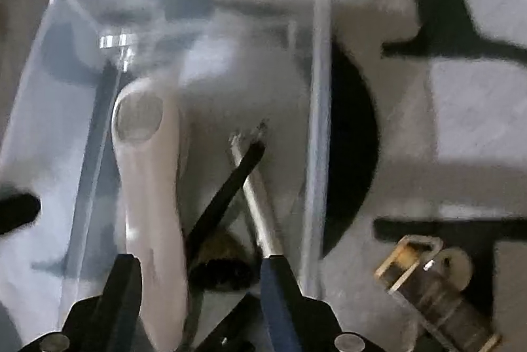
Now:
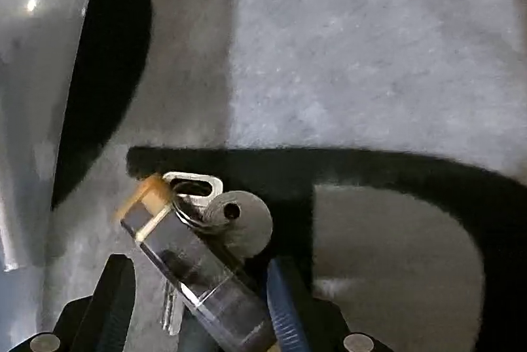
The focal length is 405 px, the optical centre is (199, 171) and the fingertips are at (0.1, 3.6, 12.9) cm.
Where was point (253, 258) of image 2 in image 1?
[462, 292]
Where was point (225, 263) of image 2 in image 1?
[454, 297]
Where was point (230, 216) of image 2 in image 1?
[447, 266]
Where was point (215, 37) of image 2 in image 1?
[426, 137]
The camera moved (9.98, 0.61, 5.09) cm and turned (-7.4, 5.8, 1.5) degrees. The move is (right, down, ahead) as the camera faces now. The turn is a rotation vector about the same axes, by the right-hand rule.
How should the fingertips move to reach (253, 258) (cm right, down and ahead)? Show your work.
Same point in image 1: (462, 292)
Lens distortion: too large to triangulate
Depth by eye ≈ 14.1 cm
Right of the camera = (x - centre x) · depth / focal length = (253 - 199) · 14.1 / 405 = 1.9 cm
Down from the camera = (y - centre y) · depth / focal length = (258 - 171) · 14.1 / 405 = 3.0 cm
Offset = (right, down, depth) - fingertips = (1.9, 3.0, 14.1) - (0.1, 3.6, 12.9) = (1.8, -0.6, 1.2) cm
Would closing now pinch that exact spot? maybe
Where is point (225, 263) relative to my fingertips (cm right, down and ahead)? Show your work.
Same point in image 1: (454, 297)
Lens distortion: too large to triangulate
Depth by eye ≈ 13.0 cm
Right of the camera = (x - centre x) · depth / focal length = (225 - 199) · 13.0 / 405 = 0.8 cm
Down from the camera = (y - centre y) · depth / focal length = (263 - 171) · 13.0 / 405 = 3.0 cm
Offset = (right, down, depth) - fingertips = (0.8, 3.0, 13.0) - (0.1, 3.6, 12.9) = (0.7, -0.6, 0.1) cm
Would closing now pinch that exact spot? yes
